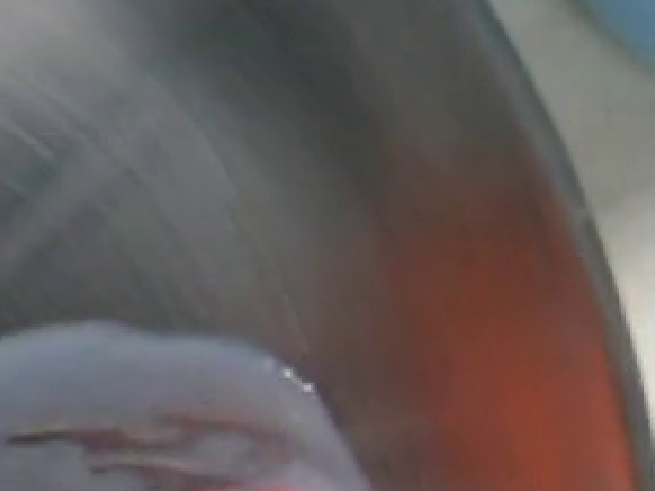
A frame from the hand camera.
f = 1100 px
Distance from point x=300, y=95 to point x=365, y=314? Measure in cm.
Around 2.4cm, point to point.

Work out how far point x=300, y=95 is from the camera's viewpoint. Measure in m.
Somewhere near 0.111m.

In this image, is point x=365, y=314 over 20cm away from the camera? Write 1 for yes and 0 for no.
0

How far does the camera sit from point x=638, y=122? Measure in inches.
Roughly 5.0in from the viewpoint.

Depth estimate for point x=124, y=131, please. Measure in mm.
Somewhere near 106mm.

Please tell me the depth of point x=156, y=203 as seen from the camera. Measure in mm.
Roughly 109mm.

